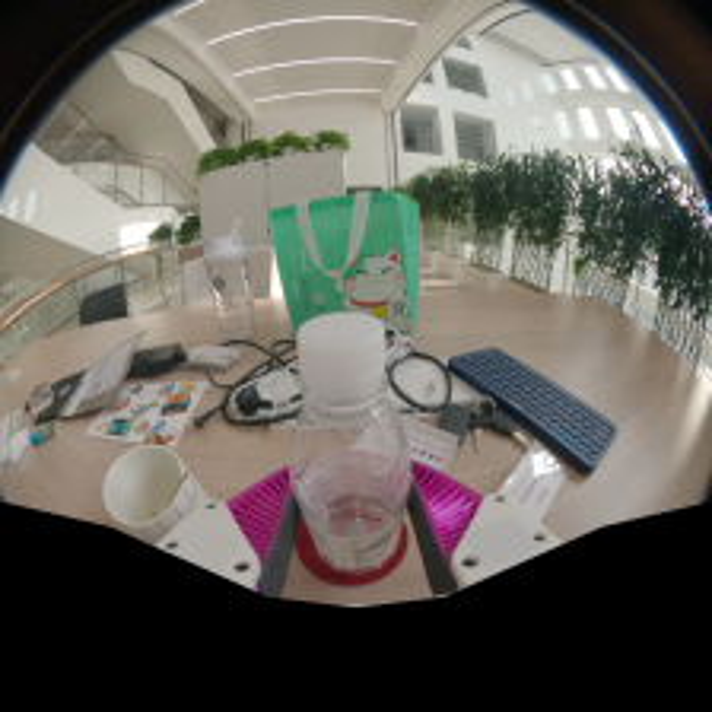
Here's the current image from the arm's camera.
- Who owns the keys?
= I can't tell from the photo who owns the keys.
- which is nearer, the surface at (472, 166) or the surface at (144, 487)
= surface at (144, 487)
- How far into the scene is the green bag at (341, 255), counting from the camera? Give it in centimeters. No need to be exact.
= 45
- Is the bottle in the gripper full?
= No, it's mostly empty.
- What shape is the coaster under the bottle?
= Round.
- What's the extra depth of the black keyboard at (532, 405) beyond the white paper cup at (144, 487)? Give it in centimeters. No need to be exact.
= 13
